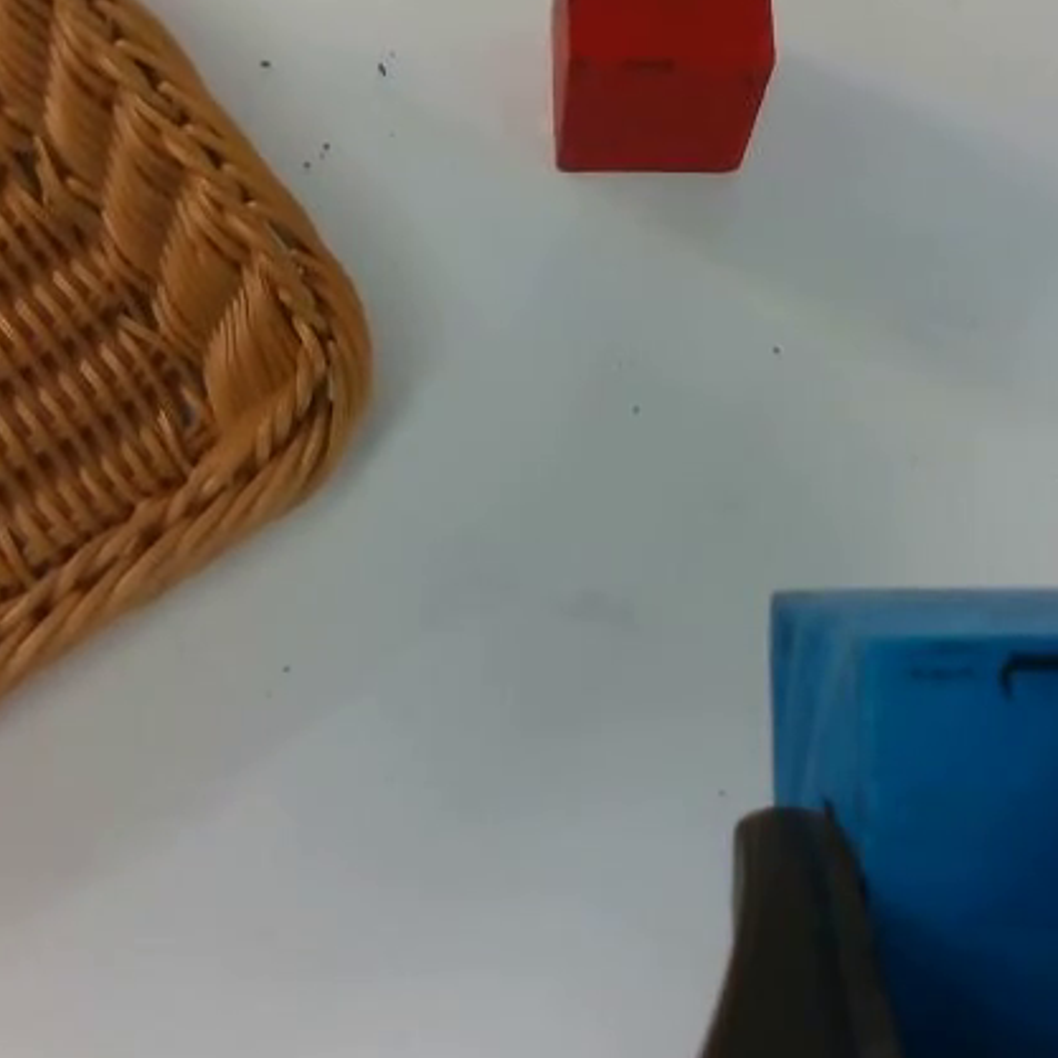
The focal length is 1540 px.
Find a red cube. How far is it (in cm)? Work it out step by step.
Location: (658, 26)
Edge pixels: (554, 29), (772, 33)
Apparent size = sqrt((772 - 554)^2 + (33 - 29)^2) = 218 px
Actual size: about 5.2 cm
Distance from the camera = focal length * actual size / apparent size = 1540 * 5.2 / 218 = 36.7 cm
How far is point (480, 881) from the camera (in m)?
0.34
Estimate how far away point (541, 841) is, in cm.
34.4
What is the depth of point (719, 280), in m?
0.40
